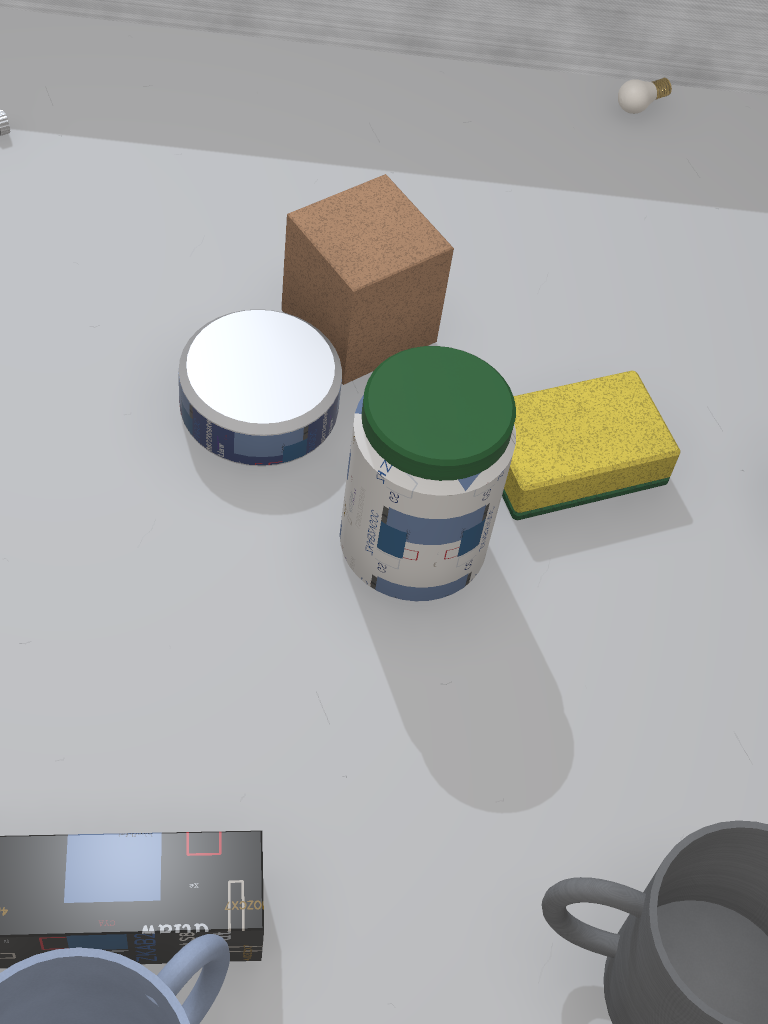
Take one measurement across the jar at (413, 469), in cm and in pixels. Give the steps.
Physical size ≈ 7.2 cm
Edge pixels: (350, 454), (502, 492)
Apparent size = sqrt((502 - 350)^2 + (492 - 454)^2) = 157 px
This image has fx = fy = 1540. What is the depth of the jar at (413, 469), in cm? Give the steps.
Depth = focal length * physical size / apparent size = 1540 * 7.2 / 157 = 70.6 cm
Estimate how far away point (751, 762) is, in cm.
73.6
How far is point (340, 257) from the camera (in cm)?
79.5
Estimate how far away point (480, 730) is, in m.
0.732
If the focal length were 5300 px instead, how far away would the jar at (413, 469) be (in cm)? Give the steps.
Depth = focal length * physical size / apparent size = 5300 * 7.2 / 157 = 243.1 cm
